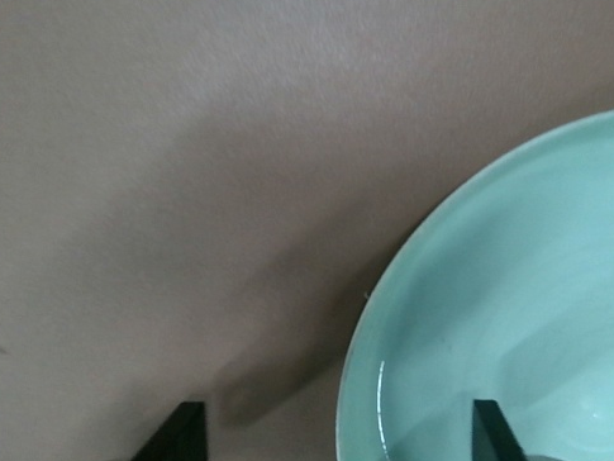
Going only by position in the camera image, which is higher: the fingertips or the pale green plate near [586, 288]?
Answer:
The pale green plate near [586, 288] is higher in the camera image.
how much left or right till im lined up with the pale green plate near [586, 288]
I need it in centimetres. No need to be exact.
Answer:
It comes to 8 centimetres to the right.
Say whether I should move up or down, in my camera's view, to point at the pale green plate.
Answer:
Should be up.
